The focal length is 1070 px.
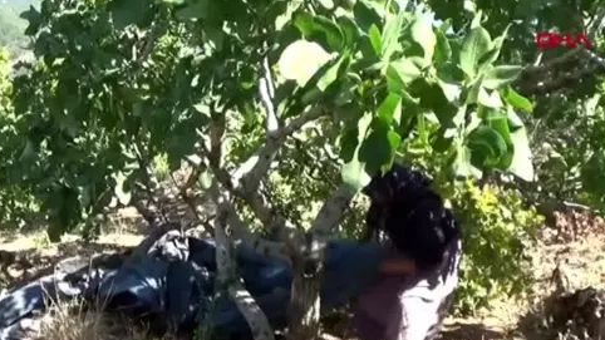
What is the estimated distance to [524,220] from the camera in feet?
16.0

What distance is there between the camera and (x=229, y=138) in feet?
16.3

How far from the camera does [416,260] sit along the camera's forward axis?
4368 mm

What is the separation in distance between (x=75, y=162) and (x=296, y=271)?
43.4 inches

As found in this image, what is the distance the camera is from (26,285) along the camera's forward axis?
506 cm

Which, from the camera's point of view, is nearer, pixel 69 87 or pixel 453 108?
pixel 453 108

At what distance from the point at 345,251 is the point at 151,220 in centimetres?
129

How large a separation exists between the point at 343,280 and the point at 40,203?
1.61 meters

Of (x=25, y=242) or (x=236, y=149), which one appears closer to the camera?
(x=236, y=149)

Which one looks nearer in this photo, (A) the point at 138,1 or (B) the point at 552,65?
(A) the point at 138,1

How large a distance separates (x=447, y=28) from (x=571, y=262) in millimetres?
4759

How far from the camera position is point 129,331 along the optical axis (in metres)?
4.73

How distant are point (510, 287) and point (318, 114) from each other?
273 centimetres

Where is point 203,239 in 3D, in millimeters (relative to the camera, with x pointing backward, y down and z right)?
(-5287, 340, -486)

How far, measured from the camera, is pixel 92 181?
3258mm

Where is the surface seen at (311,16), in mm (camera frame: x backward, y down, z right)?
(-1870, -267, 16)

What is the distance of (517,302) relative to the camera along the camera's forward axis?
18.0ft

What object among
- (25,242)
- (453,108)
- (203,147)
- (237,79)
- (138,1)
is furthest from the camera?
(25,242)

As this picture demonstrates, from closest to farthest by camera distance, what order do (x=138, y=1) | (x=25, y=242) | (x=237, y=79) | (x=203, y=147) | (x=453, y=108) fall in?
(x=453, y=108), (x=138, y=1), (x=237, y=79), (x=203, y=147), (x=25, y=242)

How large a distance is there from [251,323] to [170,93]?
4.65ft

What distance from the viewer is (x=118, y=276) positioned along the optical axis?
488 cm

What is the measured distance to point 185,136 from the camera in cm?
287

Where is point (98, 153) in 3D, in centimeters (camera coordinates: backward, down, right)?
(-346, -5, -66)
